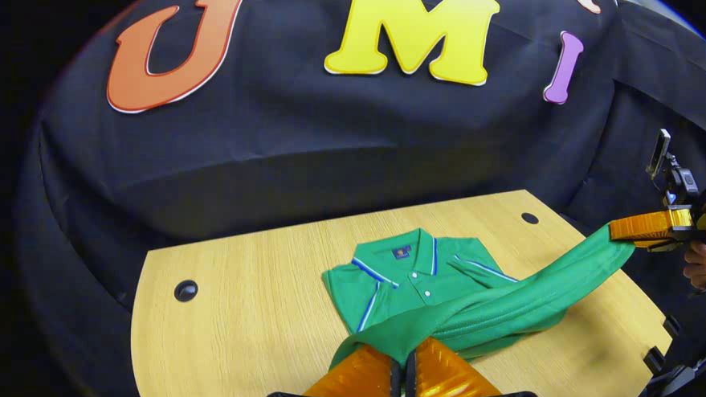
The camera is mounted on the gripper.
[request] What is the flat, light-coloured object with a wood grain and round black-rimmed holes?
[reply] It is a wooden table top.
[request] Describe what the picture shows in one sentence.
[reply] A green polo shirt lies on a light wooden table while orange grippers hold parts of it, with a black cloth bearing colourful letters behind.
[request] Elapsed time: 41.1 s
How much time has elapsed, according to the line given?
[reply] The elapsed time is 41.1 s.
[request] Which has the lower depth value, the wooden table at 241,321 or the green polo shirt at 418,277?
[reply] wooden table
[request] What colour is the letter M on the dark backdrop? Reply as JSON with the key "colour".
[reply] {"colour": "yellow"}
